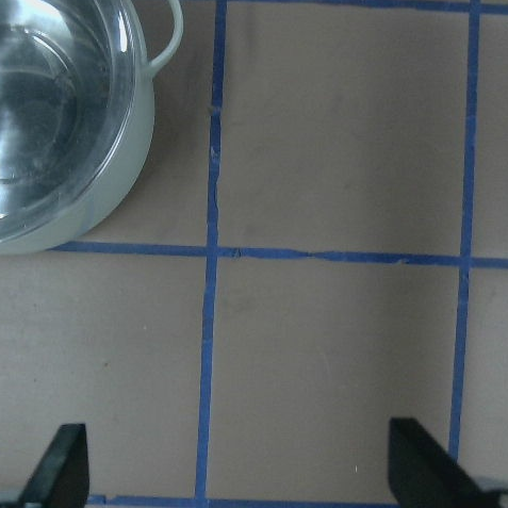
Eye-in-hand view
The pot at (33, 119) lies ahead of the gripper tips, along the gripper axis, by 25.0 cm.
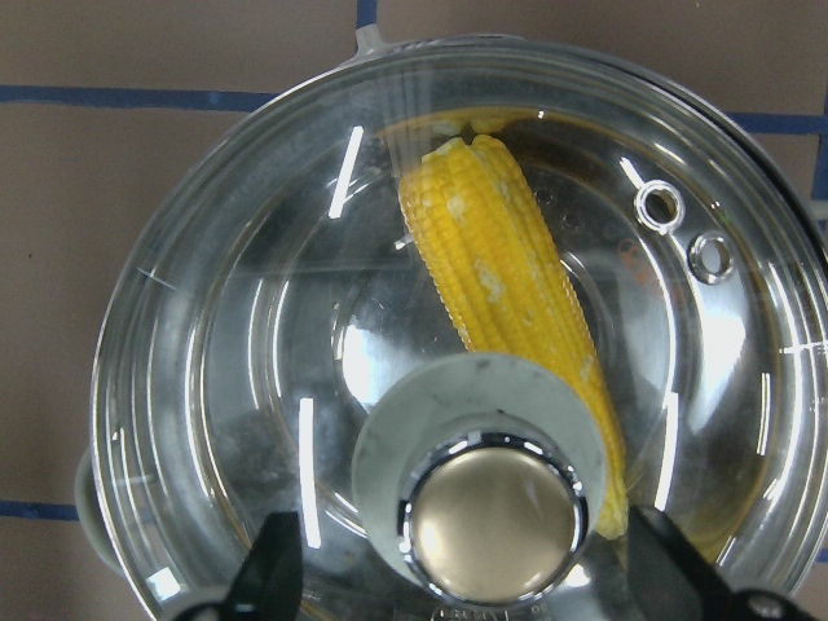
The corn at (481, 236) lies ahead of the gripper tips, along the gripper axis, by 7.4 cm.
